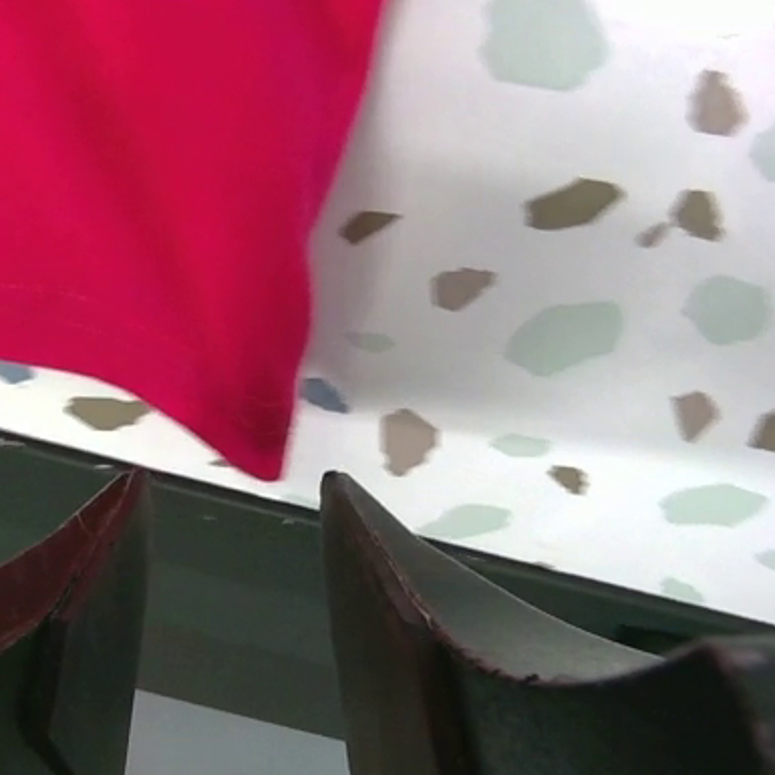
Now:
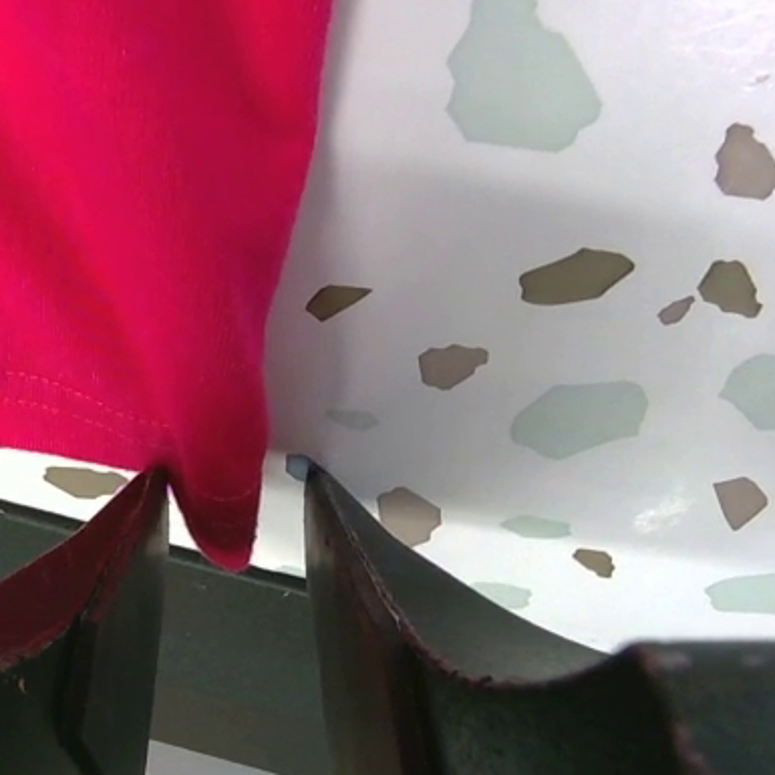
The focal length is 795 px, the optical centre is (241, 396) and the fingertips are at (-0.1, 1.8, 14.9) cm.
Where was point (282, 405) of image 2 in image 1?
[308, 328]
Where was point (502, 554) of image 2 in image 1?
[489, 474]
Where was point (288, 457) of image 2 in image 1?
[307, 382]
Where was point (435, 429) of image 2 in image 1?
[442, 350]
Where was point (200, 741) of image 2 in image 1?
[186, 689]
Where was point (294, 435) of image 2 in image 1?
[317, 357]
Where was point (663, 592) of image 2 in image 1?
[626, 508]
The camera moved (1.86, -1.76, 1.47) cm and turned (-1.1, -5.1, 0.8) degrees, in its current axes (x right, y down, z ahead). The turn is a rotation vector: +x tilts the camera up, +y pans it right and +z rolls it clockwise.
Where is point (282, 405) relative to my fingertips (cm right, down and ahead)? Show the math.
Same point in image 1: (308, 328)
Lens distortion: small
Corrected for the turn = (308, 328) rotated by (1.1, 5.1, -0.8) degrees = (379, 310)
Shift in x = 379 - 282 = 97 px
Pixels from centre = 379 - 241 = 138 px
Depth = (focal length * move right - pixels from centre * move ahead) / shift = (795 * 1.86 - 138 * 1.47) / 97 = (1478.7 - 202.86) / 97 = 1275.84 / 97 = 13.2 cm
Right of the camera = (x - centre x) * depth / focal length = (282 - 241) * 13.2 / 795 = 0.7 cm
Down from the camera = (y - centre y) * depth / focal length = (405 - 396) * 13.2 / 795 = 0.1 cm
Offset = (right, down, depth) - fingertips = (0.7, 0.1, 13.2) - (-0.1, 1.8, 14.9) = (0.8, -1.7, -1.7) cm
Would the fingertips close on that exact spot? no
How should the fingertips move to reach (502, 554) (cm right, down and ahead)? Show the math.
Same point in image 1: (489, 474)
Lens distortion: small
Corrected for the turn = (489, 474) rotated by (1.1, 5.1, -0.8) degrees = (570, 457)
Shift in y = 457 - 554 = -97 px
Pixels from centre = 457 - 396 = 61 px
Depth = (focal length * move down - pixels from centre * move ahead) / shift = (795 * (-1.76) - 61 * 1.47) / (-97) = (-1399.2 - 89.67) / (-97) = -1488.87 / (-97) = 15.3 cm
Right of the camera = (x - centre x) * depth / focal length = (502 - 241) * 15.3 / 795 = 5.0 cm
Down from the camera = (y - centre y) * depth / focal length = (554 - 396) * 15.3 / 795 = 3.0 cm
Offset = (right, down, depth) - fingertips = (5.0, 3.0, 15.3) - (-0.1, 1.8, 14.9) = (5.1, 1.2, 0.4) cm
Would the fingertips close on that exact spot? no
